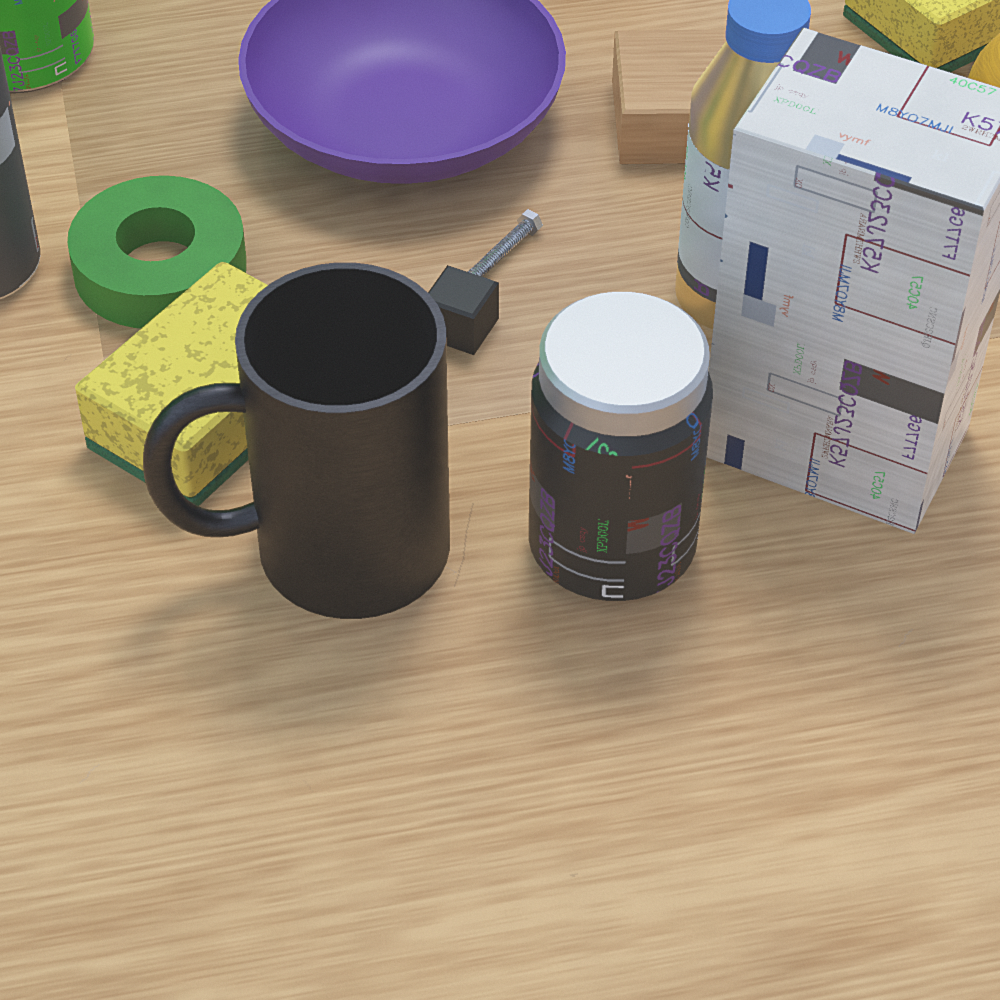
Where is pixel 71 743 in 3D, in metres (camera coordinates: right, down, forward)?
(-0.148, 0.084, 0.807)

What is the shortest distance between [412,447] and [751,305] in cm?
13.4

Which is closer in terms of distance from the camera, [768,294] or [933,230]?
[933,230]

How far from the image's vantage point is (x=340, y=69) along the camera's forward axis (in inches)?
40.79

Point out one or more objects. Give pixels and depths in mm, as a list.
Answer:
- mug (324, 466): 780 mm
- bolt (508, 242): 961 mm

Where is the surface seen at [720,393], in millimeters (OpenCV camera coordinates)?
(81, -39, 864)

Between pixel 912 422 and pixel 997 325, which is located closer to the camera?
pixel 912 422

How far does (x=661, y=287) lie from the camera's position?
954 mm

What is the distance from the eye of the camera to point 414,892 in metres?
0.769

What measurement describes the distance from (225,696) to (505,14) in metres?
0.368

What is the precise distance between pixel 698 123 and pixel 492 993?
1.094 feet

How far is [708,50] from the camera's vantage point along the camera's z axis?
1.006m

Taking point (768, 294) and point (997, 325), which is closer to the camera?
point (768, 294)

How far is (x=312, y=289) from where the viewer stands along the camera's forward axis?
80.8 centimetres

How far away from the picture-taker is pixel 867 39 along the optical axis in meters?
1.060

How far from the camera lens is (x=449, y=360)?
927mm

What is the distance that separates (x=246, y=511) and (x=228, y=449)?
4.7 cm

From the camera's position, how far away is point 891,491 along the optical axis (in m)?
0.858
